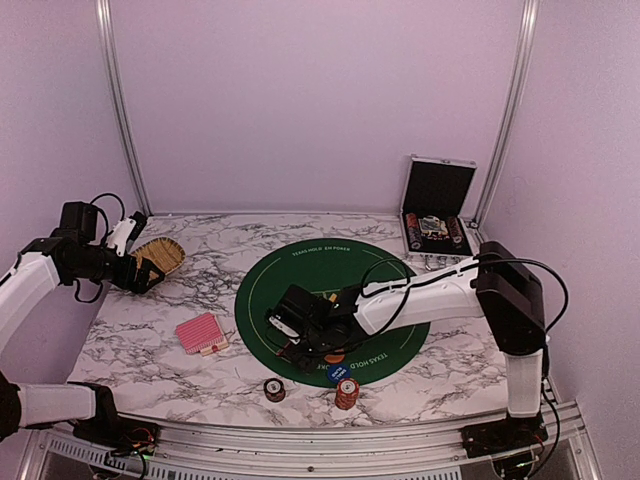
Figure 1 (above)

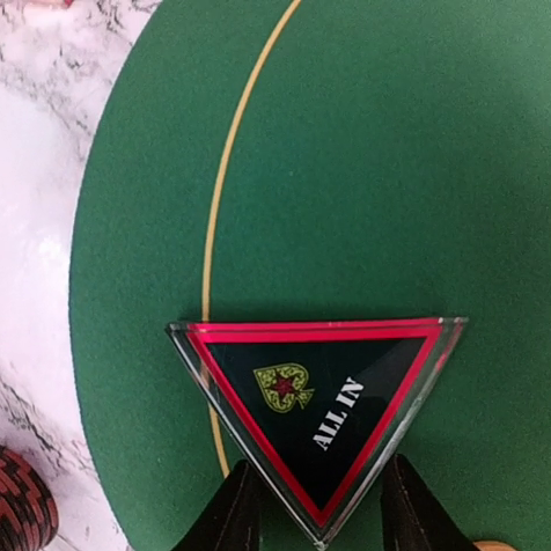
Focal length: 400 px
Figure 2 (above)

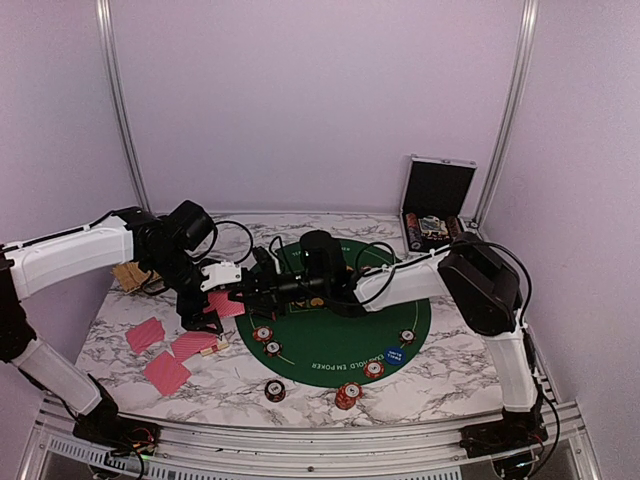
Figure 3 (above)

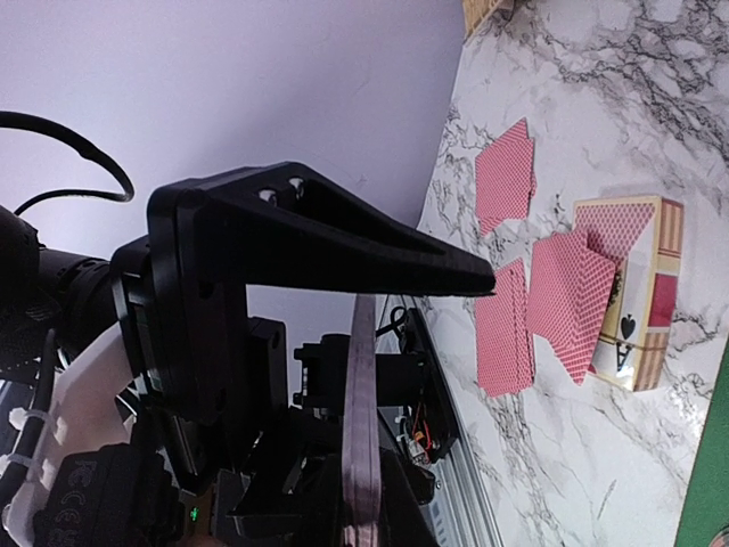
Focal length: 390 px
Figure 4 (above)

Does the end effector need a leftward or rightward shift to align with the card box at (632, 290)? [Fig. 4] Right
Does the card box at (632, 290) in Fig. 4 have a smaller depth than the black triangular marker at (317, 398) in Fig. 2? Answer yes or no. No
